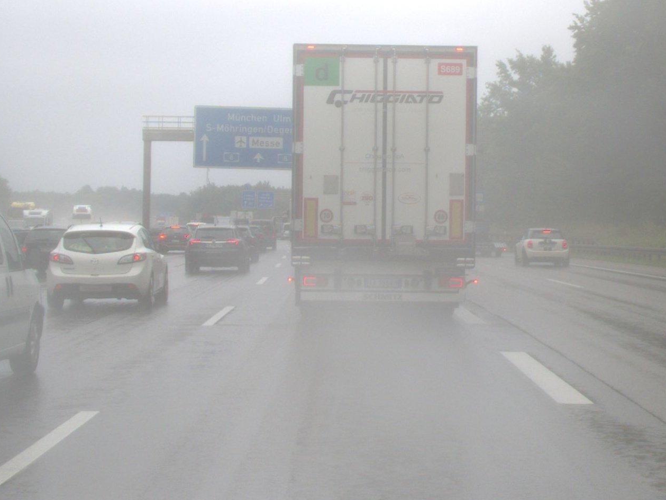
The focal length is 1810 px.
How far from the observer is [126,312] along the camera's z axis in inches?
1183

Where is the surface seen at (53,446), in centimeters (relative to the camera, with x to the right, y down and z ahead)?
(-187, 131, 1221)

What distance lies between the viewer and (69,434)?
12846 millimetres

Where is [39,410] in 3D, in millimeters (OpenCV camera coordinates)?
(-2244, 1215, 13936)

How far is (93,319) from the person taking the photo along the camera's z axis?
30.1m

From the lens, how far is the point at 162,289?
30.2 meters

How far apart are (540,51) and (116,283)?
866 centimetres

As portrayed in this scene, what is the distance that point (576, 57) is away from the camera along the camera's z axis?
2522cm

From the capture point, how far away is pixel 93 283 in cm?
2998

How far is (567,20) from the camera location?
983 inches

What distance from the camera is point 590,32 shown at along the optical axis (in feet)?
82.2

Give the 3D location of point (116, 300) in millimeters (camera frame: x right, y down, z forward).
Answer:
(-3574, 830, 30026)

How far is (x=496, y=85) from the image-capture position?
2522 centimetres
